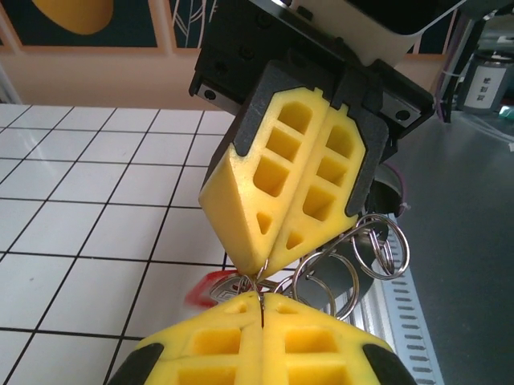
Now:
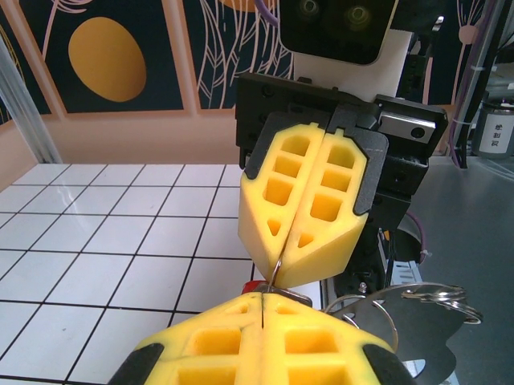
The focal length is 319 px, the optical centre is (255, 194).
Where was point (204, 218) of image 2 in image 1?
[180, 166]
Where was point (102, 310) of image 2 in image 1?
[72, 259]
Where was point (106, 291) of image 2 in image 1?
[76, 241]
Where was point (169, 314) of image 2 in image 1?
[144, 264]
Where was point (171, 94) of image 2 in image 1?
[143, 28]
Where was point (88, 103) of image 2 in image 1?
[47, 35]
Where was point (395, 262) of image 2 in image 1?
[374, 214]
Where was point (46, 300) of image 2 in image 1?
[10, 249]
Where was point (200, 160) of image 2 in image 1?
[176, 106]
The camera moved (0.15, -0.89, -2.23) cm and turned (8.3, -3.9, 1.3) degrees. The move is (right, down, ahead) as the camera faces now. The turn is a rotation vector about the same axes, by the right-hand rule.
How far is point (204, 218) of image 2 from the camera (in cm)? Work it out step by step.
In image 1: (180, 166)
Lens distortion: small
Corrected for the turn = (180, 166) rotated by (-8.3, 3.9, -1.3) degrees = (203, 214)
Parallax in y = 214 - 218 = -4 px, too small to triangulate
Depth by eye ≈ 59.0 cm
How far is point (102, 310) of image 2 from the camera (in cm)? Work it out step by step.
In image 1: (72, 259)
Lens distortion: small
Corrected for the turn = (72, 259) rotated by (-8.3, 3.9, -1.3) degrees = (95, 310)
Parallax in x = 95 - 102 = -7 px, too small to triangulate
Depth by eye ≈ 44.1 cm
